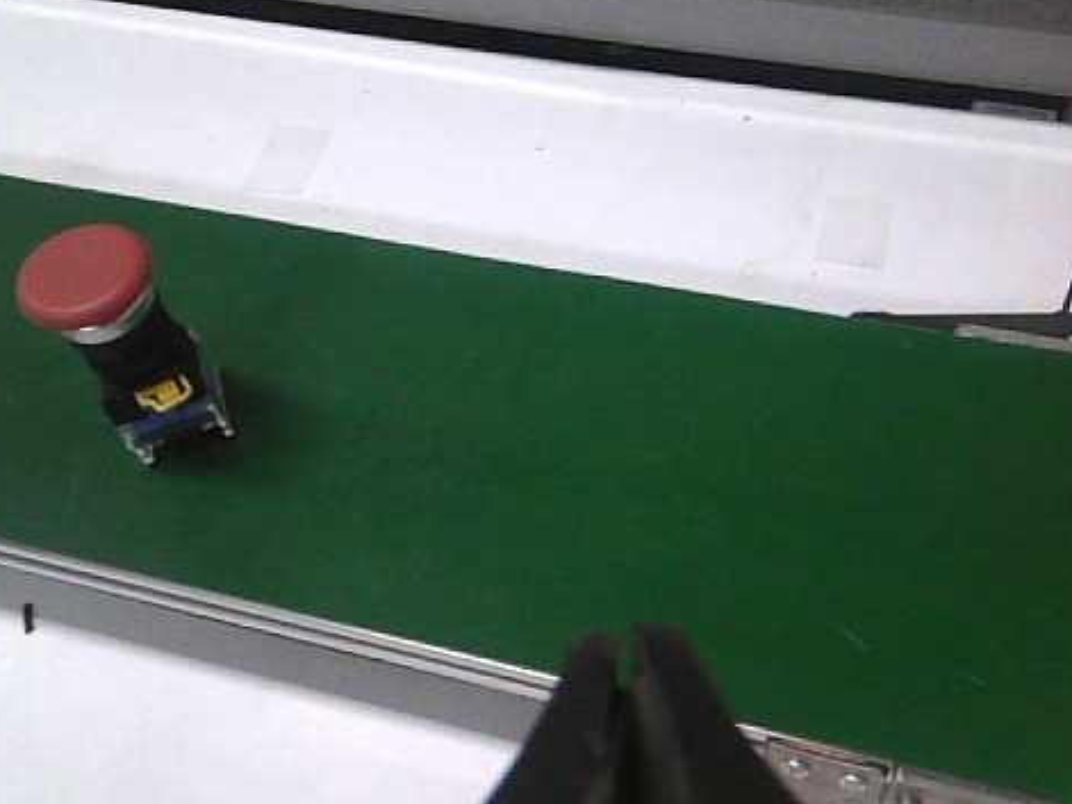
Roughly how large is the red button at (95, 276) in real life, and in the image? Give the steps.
True size ≈ 3.6 cm
Edge pixels: (19, 276), (151, 276)
Size in pixels = 151 − 19 = 132 px
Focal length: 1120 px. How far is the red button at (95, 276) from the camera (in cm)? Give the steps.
Depth = focal length × true size / size in pixels = 1120 × 3.6 / 132 = 30.5 cm
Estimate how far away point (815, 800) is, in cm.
32.4
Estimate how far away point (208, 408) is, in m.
0.351
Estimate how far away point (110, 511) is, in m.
0.358
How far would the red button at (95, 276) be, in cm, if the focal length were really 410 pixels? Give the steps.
Depth = focal length × true size / size in pixels = 410 × 3.6 / 132 = 11.2 cm
